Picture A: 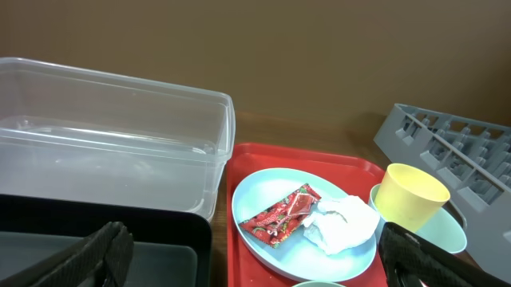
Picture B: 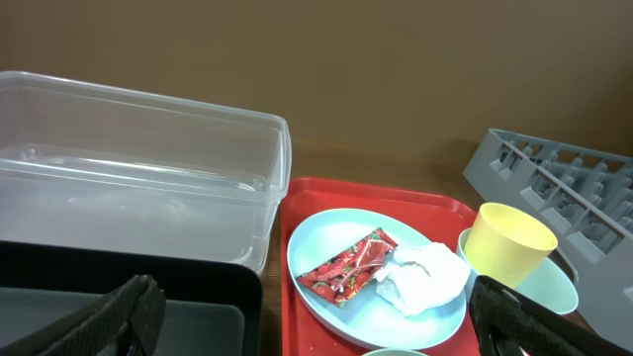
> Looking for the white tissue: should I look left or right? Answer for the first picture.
right
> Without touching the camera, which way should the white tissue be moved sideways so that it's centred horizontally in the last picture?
left
